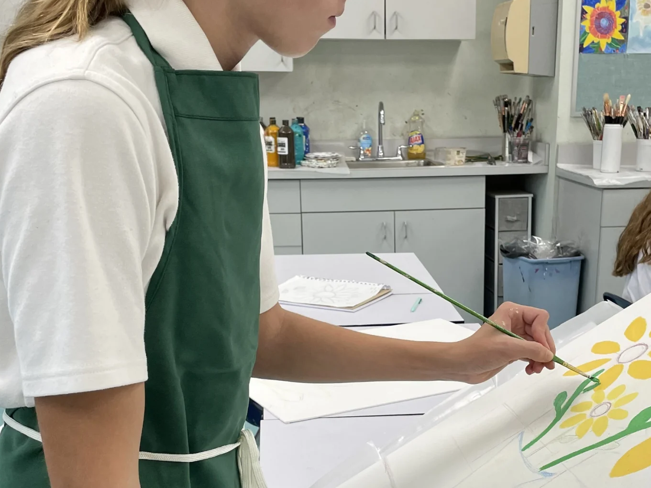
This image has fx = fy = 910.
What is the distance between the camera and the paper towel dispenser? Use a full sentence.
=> The distance from the camera to the paper towel dispenser comes out to 4.31 metres.
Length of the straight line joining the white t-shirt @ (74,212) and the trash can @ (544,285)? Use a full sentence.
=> The real-world distance between the white t-shirt @ (74,212) and the trash can @ (544,285) is approximately 3.37 metres.
